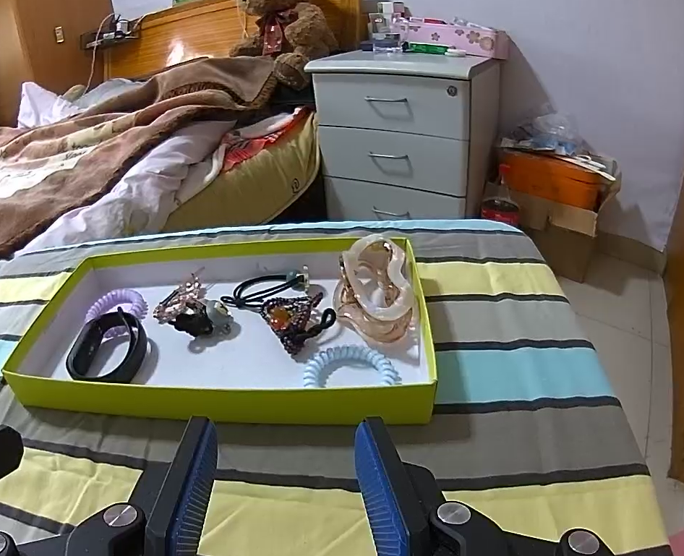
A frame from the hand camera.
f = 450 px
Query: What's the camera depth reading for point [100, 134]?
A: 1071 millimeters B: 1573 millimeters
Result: A
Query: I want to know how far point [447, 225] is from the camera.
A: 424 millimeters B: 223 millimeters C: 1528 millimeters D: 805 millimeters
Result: A
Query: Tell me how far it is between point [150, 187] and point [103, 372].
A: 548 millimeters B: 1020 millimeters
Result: A
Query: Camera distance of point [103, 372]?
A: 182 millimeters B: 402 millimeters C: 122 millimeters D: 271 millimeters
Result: D
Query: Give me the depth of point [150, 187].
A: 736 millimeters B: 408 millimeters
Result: A
